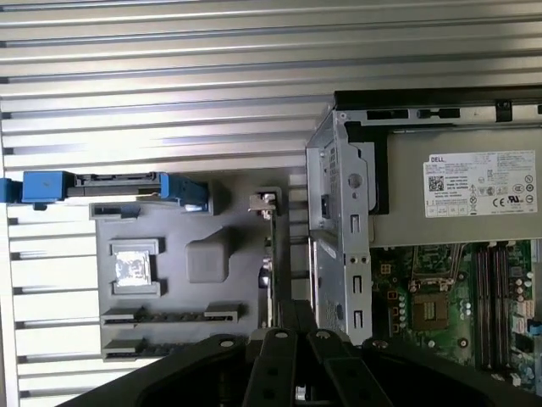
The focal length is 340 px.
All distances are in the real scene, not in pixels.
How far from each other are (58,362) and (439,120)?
0.454m

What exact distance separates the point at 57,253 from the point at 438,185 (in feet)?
1.295

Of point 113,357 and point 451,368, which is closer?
point 451,368

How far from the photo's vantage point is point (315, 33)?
0.376 meters

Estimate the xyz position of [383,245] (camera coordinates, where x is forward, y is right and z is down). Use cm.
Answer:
(22.4, 7.5, 2.6)

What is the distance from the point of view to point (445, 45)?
0.376m

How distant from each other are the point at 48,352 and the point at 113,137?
0.842ft

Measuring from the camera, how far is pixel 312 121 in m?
0.377

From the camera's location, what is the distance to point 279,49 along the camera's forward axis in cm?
37.7

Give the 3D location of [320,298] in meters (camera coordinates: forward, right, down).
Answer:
(0.308, 0.045, 0.084)

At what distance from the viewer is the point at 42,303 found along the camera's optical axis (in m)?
0.379

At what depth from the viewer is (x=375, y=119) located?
212mm

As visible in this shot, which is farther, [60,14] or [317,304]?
[60,14]

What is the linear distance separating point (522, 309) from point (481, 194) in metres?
0.224

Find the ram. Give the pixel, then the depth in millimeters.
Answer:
(484,305), 365 millimeters

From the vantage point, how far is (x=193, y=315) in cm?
37.0

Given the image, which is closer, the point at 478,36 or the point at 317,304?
the point at 317,304

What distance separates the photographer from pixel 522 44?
0.374m
